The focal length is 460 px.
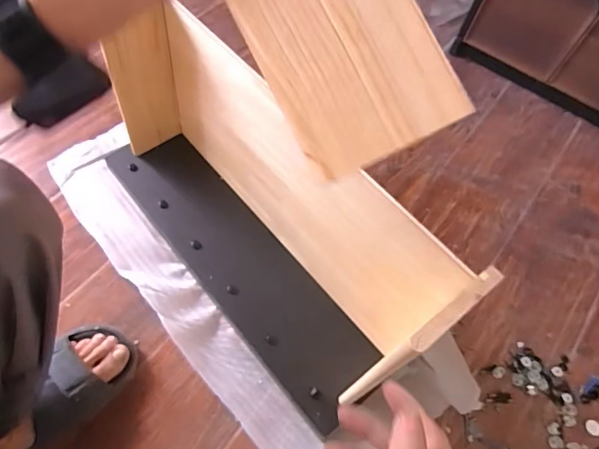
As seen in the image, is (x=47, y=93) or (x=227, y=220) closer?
(x=47, y=93)

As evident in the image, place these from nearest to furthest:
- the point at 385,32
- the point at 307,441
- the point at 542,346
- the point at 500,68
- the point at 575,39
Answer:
the point at 385,32 → the point at 307,441 → the point at 542,346 → the point at 575,39 → the point at 500,68

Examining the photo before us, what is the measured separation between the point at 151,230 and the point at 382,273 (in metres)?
0.40

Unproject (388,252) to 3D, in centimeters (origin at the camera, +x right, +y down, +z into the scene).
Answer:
(9.8, 3.1, 52.2)

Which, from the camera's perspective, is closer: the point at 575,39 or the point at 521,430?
the point at 521,430

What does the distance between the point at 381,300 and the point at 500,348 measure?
26.8cm

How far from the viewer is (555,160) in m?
0.93

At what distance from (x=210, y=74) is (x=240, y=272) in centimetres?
29.6

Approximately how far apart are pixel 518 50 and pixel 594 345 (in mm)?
568

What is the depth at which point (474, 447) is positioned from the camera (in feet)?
2.15

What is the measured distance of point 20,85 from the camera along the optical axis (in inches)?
12.55

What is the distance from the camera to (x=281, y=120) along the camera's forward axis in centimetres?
54.0

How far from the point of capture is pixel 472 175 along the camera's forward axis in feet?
2.92

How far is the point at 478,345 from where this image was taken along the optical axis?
2.402ft

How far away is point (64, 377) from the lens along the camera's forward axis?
567mm

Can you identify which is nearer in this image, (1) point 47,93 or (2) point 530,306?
(1) point 47,93

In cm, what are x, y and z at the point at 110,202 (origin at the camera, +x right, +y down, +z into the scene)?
(-32.7, -3.9, 76.4)

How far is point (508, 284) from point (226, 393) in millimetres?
491

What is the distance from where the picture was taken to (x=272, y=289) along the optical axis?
69.3 cm

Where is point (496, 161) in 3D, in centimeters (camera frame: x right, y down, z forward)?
(38.0, -12.2, 91.3)

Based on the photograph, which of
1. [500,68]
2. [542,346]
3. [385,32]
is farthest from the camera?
[500,68]

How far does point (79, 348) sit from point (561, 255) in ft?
2.59

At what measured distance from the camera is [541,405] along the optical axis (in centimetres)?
69.2
